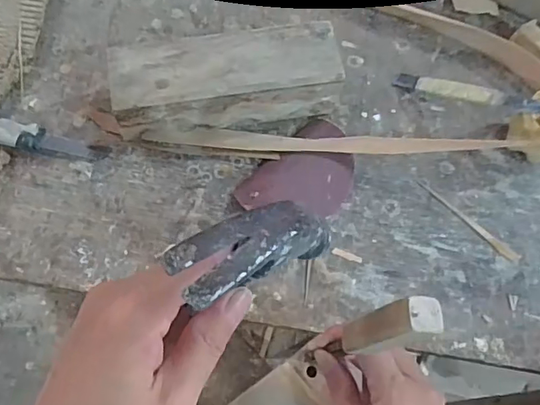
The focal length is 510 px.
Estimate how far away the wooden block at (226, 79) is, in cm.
48.2
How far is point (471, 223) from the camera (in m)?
0.471
